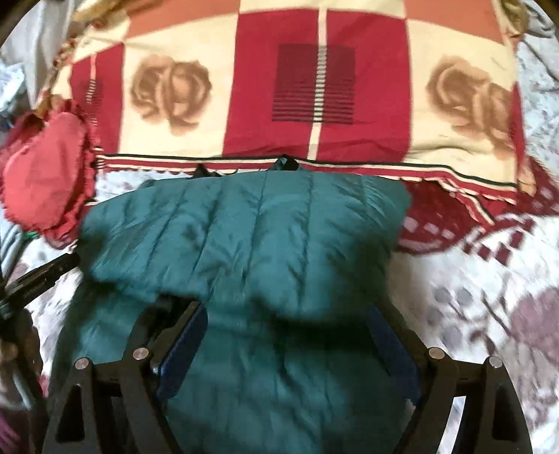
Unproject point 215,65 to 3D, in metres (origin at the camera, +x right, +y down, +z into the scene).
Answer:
(-0.108, -0.277, 0.313)

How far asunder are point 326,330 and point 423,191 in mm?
255

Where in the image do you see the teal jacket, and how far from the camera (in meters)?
[245, 237], 0.204 meters

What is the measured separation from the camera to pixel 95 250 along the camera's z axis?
0.763ft

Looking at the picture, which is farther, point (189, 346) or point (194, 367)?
point (194, 367)

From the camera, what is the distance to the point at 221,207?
234 mm

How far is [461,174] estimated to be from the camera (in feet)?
0.86

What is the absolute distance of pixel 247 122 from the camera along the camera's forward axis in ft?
1.10

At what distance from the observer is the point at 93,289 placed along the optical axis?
24.0 cm

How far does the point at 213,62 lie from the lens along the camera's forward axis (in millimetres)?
311

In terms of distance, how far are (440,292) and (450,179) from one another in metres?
0.17

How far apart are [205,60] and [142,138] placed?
7.85 inches

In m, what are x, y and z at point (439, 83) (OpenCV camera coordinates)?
(0.236, -0.222, 0.234)

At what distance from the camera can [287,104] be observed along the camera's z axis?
31.5 centimetres

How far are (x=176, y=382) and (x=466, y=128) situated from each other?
0.41m

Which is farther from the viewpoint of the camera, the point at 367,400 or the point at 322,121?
the point at 322,121

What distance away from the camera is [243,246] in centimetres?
19.8
